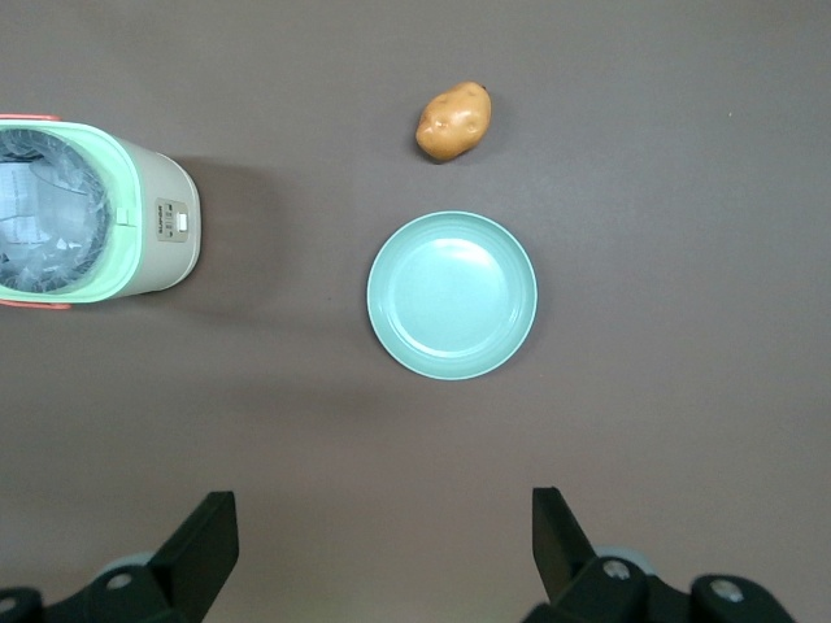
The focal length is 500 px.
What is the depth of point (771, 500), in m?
0.628
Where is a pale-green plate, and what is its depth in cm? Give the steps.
Position in the image: (453, 293)
Edge pixels: (366, 295), (538, 295)
Size in pixels = 538 − 366 = 172 px
Physical size ≈ 19.9 cm
Depth = focal length × physical size / size in pixels = 500 × 19.9 / 172 = 57.8 cm
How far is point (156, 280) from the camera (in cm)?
52.2
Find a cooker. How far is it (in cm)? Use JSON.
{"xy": [131, 214], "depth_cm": 44.3}
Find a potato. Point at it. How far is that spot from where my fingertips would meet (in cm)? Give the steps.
Where the fingertips would meet: pixel (389, 484), depth ≈ 15.5 cm
Potato: pixel (453, 120), depth ≈ 53.3 cm
Forward = object depth − fingertip depth = 53.3 − 15.5 = 37.8 cm
Right of the fingertips ≈ 4.4 cm
Down from the fingertips ≈ -25.9 cm
Total distance = √(forward² + right² + down²) = √(37.8² + 4.4² + (-25.9)²) = 46.0 cm
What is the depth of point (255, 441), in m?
0.633
